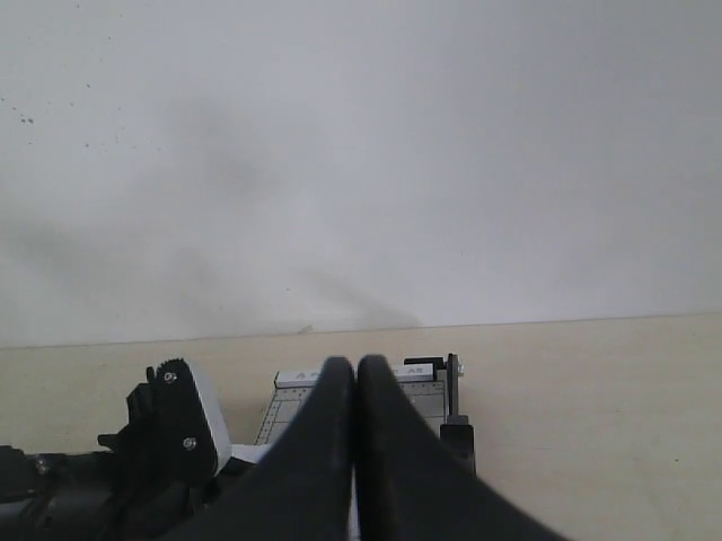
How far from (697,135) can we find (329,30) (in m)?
0.38

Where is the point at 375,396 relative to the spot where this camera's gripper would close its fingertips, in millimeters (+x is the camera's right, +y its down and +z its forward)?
(3, -7, -23)

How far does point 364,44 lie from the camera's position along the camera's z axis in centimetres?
57.0

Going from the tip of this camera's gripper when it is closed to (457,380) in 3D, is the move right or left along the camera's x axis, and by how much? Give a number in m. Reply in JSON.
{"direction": "right", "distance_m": 0.100}

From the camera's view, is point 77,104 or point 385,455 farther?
point 77,104

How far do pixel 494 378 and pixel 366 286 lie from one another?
19.0 centimetres

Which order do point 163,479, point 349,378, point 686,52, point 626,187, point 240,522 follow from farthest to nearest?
point 626,187 → point 686,52 → point 163,479 → point 349,378 → point 240,522

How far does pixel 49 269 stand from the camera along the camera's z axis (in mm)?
763

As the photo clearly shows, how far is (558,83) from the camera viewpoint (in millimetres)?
559

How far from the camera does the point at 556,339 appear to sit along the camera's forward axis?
0.64 m

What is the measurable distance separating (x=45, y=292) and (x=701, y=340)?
0.82 meters

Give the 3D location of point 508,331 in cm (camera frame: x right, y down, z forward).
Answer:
(18.4, 11.1, 67.2)

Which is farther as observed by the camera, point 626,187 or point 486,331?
point 486,331

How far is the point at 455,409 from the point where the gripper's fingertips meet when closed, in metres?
0.41

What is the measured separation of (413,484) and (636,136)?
58.6 centimetres

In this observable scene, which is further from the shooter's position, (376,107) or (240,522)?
(376,107)

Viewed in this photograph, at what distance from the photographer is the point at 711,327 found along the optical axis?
0.62 m

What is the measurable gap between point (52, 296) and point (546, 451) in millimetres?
665

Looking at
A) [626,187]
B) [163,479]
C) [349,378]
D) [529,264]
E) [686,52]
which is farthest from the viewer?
[529,264]

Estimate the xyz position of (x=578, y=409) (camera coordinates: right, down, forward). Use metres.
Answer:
(0.213, 0.163, 0.537)

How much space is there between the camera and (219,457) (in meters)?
0.32

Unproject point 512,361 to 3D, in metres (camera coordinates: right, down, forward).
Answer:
(0.174, 0.135, 0.620)

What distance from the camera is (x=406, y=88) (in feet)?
1.91

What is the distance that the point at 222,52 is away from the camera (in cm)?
59.8

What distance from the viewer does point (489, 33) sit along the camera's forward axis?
548mm

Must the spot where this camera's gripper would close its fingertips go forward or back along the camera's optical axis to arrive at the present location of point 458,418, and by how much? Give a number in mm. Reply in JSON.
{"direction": "forward", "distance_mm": 289}

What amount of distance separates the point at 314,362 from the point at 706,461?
402mm
